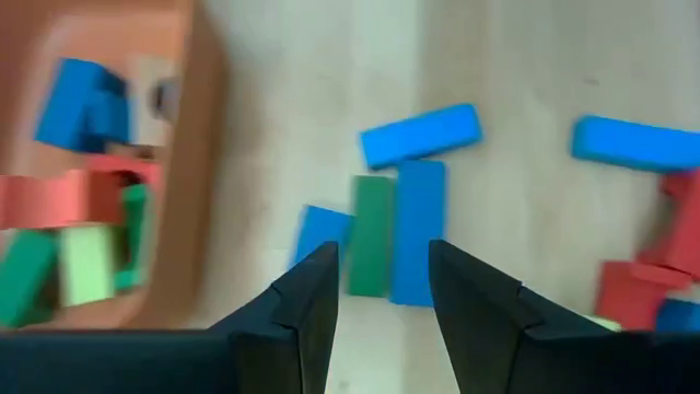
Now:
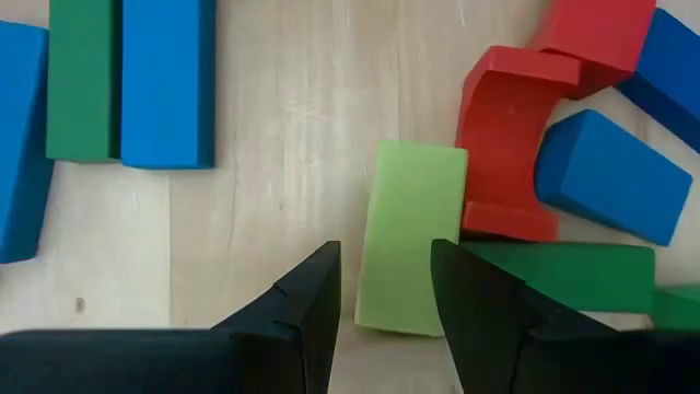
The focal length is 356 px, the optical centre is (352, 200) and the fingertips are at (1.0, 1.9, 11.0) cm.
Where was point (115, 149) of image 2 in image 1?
[387, 290]
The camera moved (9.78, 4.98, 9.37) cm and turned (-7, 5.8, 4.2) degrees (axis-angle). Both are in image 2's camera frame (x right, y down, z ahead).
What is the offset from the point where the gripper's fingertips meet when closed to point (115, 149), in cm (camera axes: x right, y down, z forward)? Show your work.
Match in image 1: (387, 290)
Lens distortion: small
Corrected for the turn = (387, 290) rotated by (7, -5.8, -4.2) degrees = (355, 243)
Disparity in x = 355 − 115 = 240 px
Pixels from centre = 355 − 352 = 3 px
Depth = (focal length × move right − pixels from centre × move ahead) ÷ disparity = (356 × 9.78 − 3 × 9.37) ÷ 240 = (3481.68 − 28.11) ÷ 240 = 3453.57 ÷ 240 = 14.4 cm
Right of the camera = (x − centre x) × depth ÷ focal length = (115 − 352) × 14.4 ÷ 356 = -9.6 cm
Down from the camera = (y − centre y) × depth ÷ focal length = (149 − 200) × 14.4 ÷ 356 = -2.1 cm
From the fingertips = (right, down, depth) − fingertips = (-9.6, -2.1, 14.4) − (1.0, 1.9, 11.0) = (-10.6, -4.0, 3.4) cm
Is that point where the fingertips would close? no
